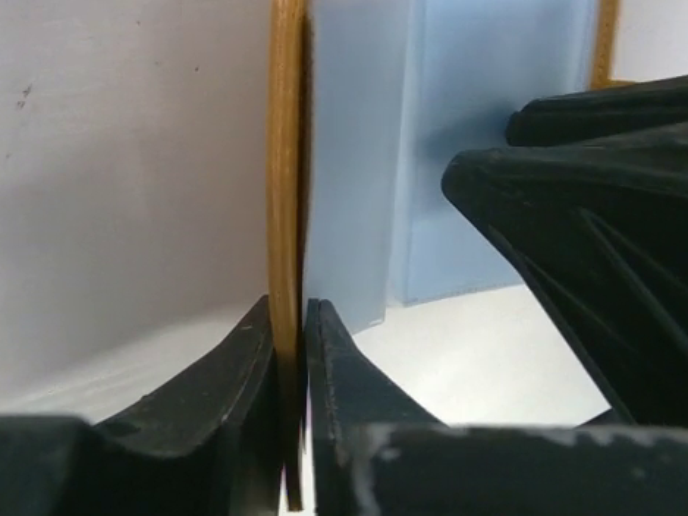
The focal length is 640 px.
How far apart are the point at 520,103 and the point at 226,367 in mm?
124

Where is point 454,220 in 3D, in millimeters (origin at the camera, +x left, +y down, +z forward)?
(-33, -11, 194)

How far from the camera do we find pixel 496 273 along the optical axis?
0.716ft

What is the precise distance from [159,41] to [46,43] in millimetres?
23

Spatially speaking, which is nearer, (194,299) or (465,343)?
(194,299)

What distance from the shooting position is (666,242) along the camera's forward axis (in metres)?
0.117

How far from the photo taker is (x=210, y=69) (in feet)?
0.470

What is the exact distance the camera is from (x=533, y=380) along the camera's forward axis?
0.274 metres

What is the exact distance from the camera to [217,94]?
0.481 feet

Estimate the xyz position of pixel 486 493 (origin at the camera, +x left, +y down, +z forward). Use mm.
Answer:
(-7, 12, 32)

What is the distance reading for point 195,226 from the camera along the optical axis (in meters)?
0.157

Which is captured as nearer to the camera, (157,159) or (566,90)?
(157,159)

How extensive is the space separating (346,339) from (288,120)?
4.5cm

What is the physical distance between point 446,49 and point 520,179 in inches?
2.00

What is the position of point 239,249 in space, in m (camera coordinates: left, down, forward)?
(0.028, -0.002, 0.167)

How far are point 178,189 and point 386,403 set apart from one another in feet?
0.288

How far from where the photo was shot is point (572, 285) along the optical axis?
139 mm

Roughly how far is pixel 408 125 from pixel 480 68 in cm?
2.5

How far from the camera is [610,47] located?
20.1 centimetres

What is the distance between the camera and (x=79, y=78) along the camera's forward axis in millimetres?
129

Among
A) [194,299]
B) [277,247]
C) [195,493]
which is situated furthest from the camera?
[194,299]

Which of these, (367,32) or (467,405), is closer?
(367,32)

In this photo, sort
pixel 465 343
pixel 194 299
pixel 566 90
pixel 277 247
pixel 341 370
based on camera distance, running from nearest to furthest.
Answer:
pixel 341 370 < pixel 277 247 < pixel 194 299 < pixel 566 90 < pixel 465 343
